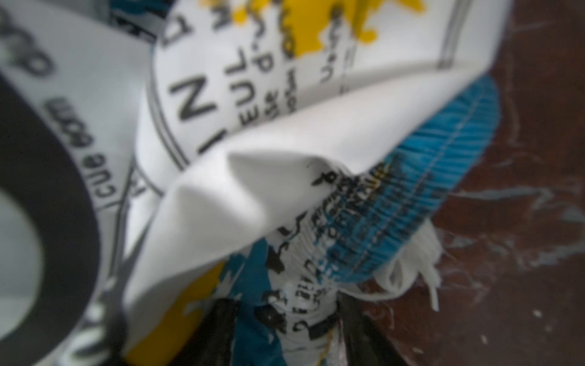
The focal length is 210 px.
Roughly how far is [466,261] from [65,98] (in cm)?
13.0

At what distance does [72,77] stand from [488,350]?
15.2 centimetres

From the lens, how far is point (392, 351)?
0.202 ft

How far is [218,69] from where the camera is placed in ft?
0.156

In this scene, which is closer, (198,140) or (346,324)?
(198,140)

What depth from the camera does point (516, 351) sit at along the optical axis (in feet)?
0.238

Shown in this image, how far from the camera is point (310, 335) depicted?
0.285ft

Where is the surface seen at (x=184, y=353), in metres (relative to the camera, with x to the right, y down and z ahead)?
(-0.030, 0.047, 0.061)

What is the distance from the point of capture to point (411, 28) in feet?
0.156

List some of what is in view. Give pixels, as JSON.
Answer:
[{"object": "waistband", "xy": [412, 206]}]

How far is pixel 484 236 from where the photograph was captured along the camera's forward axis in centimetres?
7.2

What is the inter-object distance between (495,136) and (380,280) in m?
0.064

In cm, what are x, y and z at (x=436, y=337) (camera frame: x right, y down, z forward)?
(6.1, 5.8, 8.2)

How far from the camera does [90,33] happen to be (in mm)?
50

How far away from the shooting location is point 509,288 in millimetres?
71

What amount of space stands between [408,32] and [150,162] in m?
0.068

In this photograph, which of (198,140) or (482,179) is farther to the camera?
(482,179)
